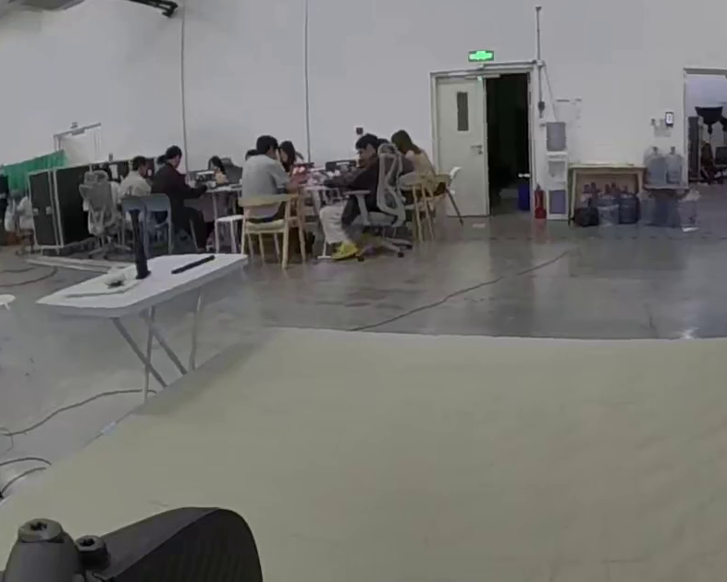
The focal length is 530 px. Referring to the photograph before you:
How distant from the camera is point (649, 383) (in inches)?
42.69

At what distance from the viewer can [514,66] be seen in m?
6.44

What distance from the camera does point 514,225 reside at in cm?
646.0

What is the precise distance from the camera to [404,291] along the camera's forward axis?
3970 mm

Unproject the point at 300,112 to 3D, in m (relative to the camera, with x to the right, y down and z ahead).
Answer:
(-1.071, -2.643, 7.807)

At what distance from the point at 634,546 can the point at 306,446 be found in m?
0.66

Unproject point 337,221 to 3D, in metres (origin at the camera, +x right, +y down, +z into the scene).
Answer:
(-0.274, -0.674, 5.249)

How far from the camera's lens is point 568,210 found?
6.46 meters

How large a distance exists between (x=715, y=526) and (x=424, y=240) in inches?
216.51

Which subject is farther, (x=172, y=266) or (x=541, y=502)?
(x=172, y=266)

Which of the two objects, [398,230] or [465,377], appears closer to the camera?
[465,377]

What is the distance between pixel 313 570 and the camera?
0.72 meters

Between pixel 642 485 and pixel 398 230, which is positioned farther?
pixel 398 230

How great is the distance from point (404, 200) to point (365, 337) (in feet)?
12.78

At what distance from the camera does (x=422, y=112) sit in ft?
23.38

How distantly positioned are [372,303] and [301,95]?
5.06 m

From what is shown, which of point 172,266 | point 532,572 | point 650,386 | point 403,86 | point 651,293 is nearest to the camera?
point 532,572

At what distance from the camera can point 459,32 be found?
6.62m

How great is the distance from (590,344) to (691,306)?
83.08 inches

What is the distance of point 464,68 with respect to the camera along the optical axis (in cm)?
672.7

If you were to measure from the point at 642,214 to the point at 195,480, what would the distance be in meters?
6.17

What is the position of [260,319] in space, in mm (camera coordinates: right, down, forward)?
(-720, 197, 3660)

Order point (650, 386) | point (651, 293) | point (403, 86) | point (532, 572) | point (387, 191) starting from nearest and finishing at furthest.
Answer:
1. point (532, 572)
2. point (650, 386)
3. point (651, 293)
4. point (387, 191)
5. point (403, 86)
